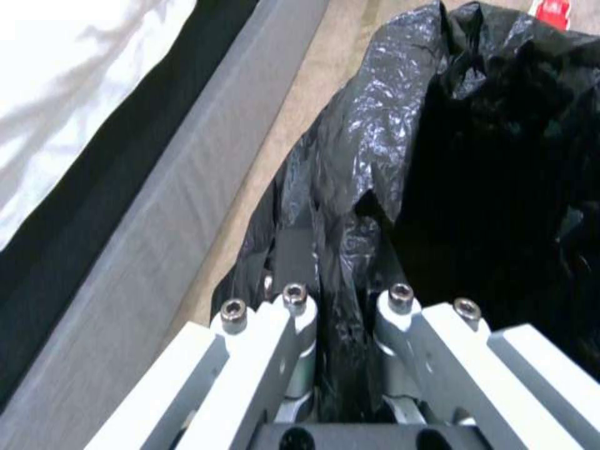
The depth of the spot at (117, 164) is 377 millimetres.
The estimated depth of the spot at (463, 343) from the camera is 73 millimetres.
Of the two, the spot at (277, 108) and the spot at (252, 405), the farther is the spot at (277, 108).
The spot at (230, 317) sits 87 millimetres from the camera.
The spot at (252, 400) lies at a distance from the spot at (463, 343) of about 51 millimetres.
